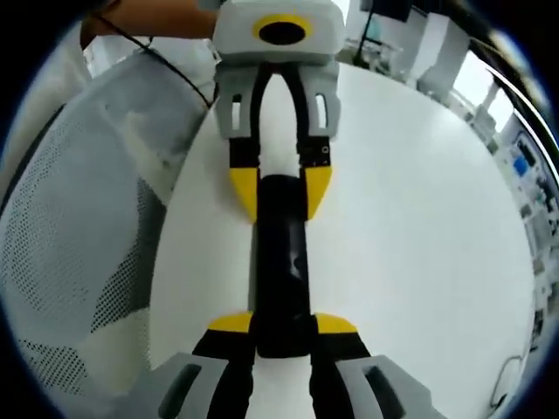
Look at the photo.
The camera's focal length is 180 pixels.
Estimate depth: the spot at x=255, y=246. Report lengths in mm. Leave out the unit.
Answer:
145
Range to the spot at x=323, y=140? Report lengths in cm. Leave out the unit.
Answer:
12.5
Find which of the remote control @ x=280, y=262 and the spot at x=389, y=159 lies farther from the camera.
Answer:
spot at x=389, y=159
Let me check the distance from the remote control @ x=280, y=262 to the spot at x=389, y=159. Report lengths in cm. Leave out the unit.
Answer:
20.5
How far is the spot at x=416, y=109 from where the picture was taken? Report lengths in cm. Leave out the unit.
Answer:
33.0
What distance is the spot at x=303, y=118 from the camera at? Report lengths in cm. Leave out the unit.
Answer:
12.3
